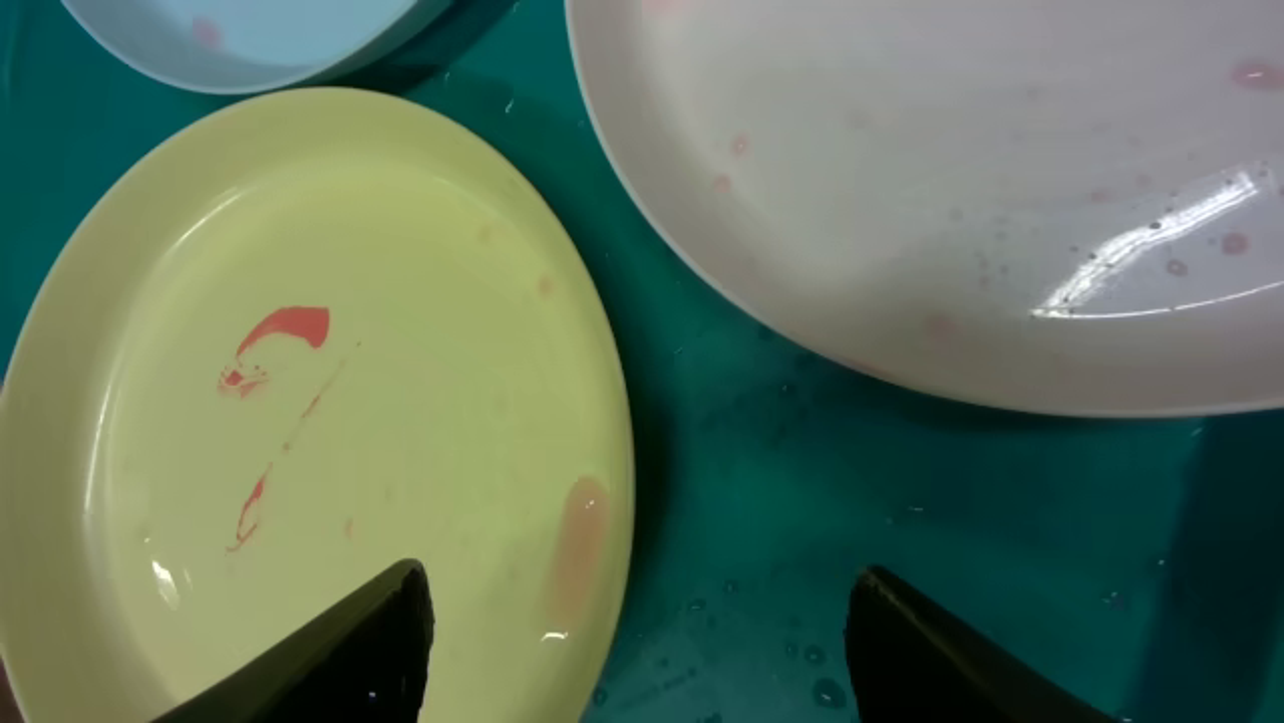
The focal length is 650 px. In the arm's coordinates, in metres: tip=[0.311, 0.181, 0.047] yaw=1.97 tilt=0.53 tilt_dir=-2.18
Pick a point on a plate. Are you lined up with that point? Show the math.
Plate: pixel (313, 402)
Where the gripper would land: (704, 520)
Gap right in the picture: about -0.102 m
Gap up in the picture: about 0.023 m
Picture right, in the arm's axes = (cos(yaw), sin(yaw)) = (cos(1.97), sin(1.97)) = (-0.389, 0.921)
Picture up, in the arm's axes = (-sin(yaw), cos(yaw)) = (-0.921, -0.389)
Move = gap right * picture right + gap up * picture up = -0.102 * (-0.389, 0.921) + 0.023 * (-0.921, -0.389) = (0.018, -0.103) m
New position = tip + move = (0.311, 0.181) + (0.018, -0.103) = (0.329, 0.078) m
Length of the move = sqrt(0.018^2 + (-0.103)^2) = 0.105 m
Lined up (within 0.02 m)? 0.105 >= 0.02, so no
